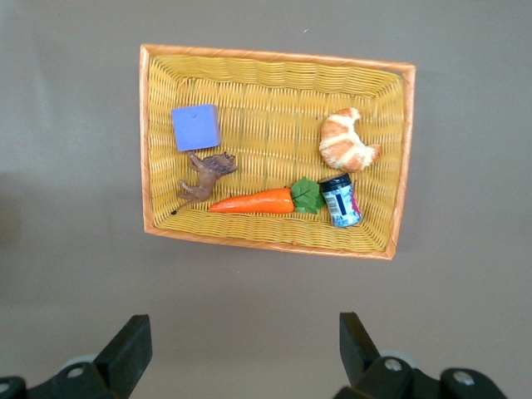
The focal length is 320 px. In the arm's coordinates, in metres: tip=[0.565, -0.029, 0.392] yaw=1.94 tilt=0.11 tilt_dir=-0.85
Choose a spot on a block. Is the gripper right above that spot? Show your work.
Block: at (196, 128)
Where the gripper would land: (281, 204)
Error right in the image ≈ -0.122 m
Error up in the image ≈ 0.118 m
Image right, in the arm's axes = (cos(yaw), sin(yaw)) = (cos(1.94), sin(1.94)) = (-0.361, 0.933)
Image up, in the arm's axes = (-sin(yaw), cos(yaw)) = (-0.933, -0.361)
Move = error right × image right + error up × image up = -0.122 × (-0.361, 0.933) + 0.118 × (-0.933, -0.361) = (-0.066, -0.156) m
Goal = tip + move = (0.565, -0.029) + (-0.066, -0.156) = (0.499, -0.185) m
Length of the move = √((-0.066)² + (-0.156)²) = 0.169 m
Lined up (within 0.02 m)? 0.169 ≥ 0.02, so no
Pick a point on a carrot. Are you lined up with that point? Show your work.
Carrot: at (276, 199)
Where the gripper would land: (281, 204)
Error right in the image ≈ -0.007 m
Error up in the image ≈ 0.007 m
Image right, in the arm's axes = (cos(yaw), sin(yaw)) = (cos(1.94), sin(1.94)) = (-0.361, 0.933)
Image up, in the arm's axes = (-sin(yaw), cos(yaw)) = (-0.933, -0.361)
Move = error right × image right + error up × image up = -0.007 × (-0.361, 0.933) + 0.007 × (-0.933, -0.361) = (-0.004, -0.009) m
Goal = tip + move = (0.565, -0.029) + (-0.004, -0.009) = (0.561, -0.038) m
Length of the move = √((-0.004)² + (-0.009)²) = 0.010 m
Lined up (within 0.02 m)? 0.010 < 0.02, so yes
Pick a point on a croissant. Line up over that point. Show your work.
Croissant: at (342, 150)
Where the gripper would land: (281, 204)
Error right in the image ≈ 0.094 m
Error up in the image ≈ 0.084 m
Image right, in the arm's axes = (cos(yaw), sin(yaw)) = (cos(1.94), sin(1.94)) = (-0.361, 0.933)
Image up, in the arm's axes = (-sin(yaw), cos(yaw)) = (-0.933, -0.361)
Move = error right × image right + error up × image up = 0.094 × (-0.361, 0.933) + 0.084 × (-0.933, -0.361) = (-0.112, 0.057) m
Goal = tip + move = (0.565, -0.029) + (-0.112, 0.057) = (0.453, 0.028) m
Length of the move = √((-0.112)² + 0.057²) = 0.126 m
Lined up already (within 0.02 m)? 0.126 ≥ 0.02, so no
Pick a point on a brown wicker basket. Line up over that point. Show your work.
Brown wicker basket: at (274, 99)
Where the gripper would land: (281, 204)
Error right in the image ≈ -0.010 m
Error up in the image ≈ 0.166 m
Image right, in the arm's axes = (cos(yaw), sin(yaw)) = (cos(1.94), sin(1.94)) = (-0.361, 0.933)
Image up, in the arm's axes = (-sin(yaw), cos(yaw)) = (-0.933, -0.361)
Move = error right × image right + error up × image up = -0.010 × (-0.361, 0.933) + 0.166 × (-0.933, -0.361) = (-0.151, -0.069) m
Goal = tip + move = (0.565, -0.029) + (-0.151, -0.069) = (0.414, -0.098) m
Length of the move = √((-0.151)² + (-0.069)²) = 0.166 m
Lined up already (within 0.02 m)? 0.166 ≥ 0.02, so no
